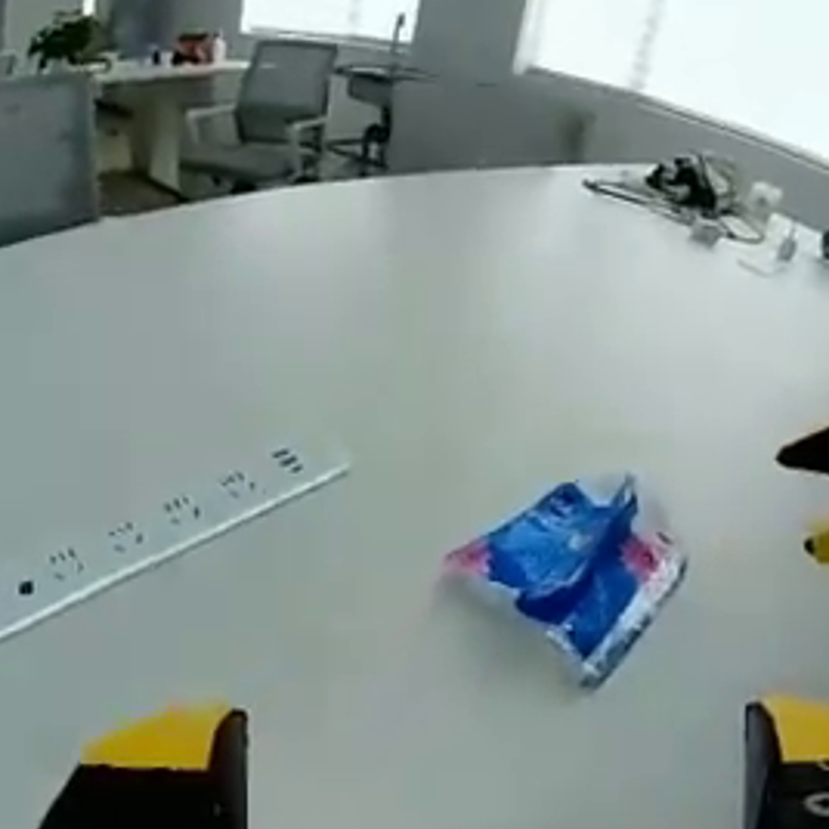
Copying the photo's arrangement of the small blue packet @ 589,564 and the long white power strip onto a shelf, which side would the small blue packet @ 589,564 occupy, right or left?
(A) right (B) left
A
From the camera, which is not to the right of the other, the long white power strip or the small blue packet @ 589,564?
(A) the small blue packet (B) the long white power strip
B
